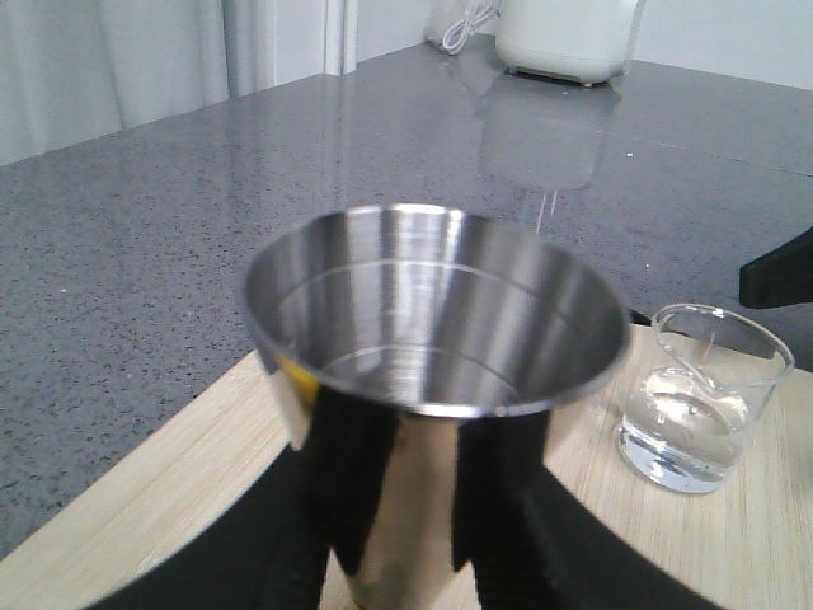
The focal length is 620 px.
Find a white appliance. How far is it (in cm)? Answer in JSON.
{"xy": [579, 41], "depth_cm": 91.9}
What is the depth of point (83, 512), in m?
0.214
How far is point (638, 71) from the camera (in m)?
1.125
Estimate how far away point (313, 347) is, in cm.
9.3
